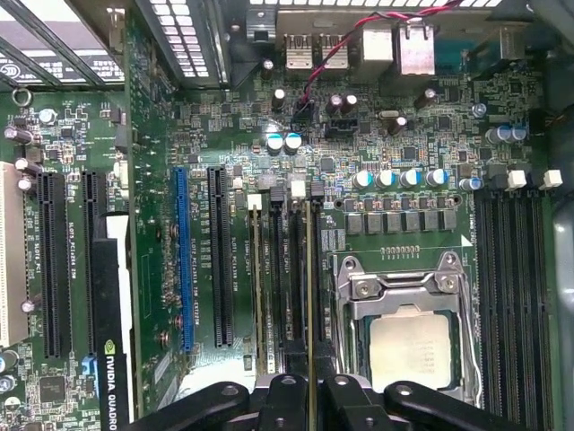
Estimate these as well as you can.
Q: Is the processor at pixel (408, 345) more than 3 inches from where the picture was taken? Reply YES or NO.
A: YES
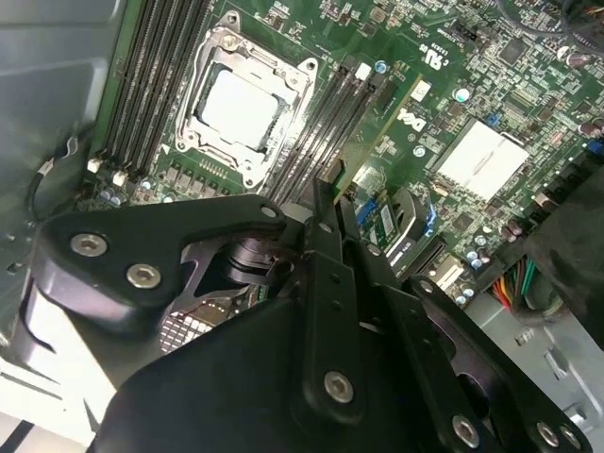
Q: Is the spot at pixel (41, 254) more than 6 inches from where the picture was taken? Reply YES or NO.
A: NO
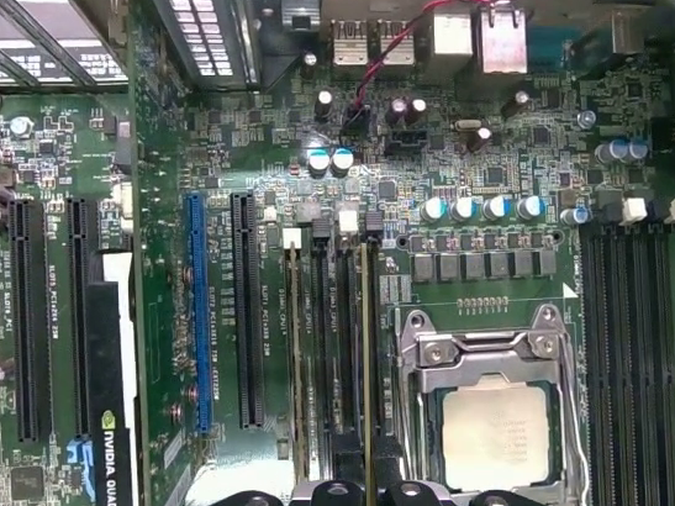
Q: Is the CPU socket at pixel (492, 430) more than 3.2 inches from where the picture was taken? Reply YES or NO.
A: YES
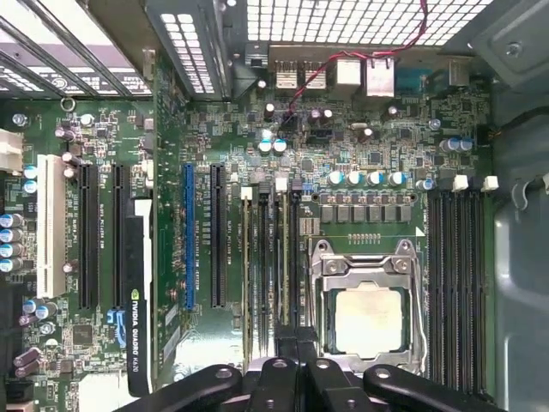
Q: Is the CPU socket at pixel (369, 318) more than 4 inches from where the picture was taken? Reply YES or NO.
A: YES
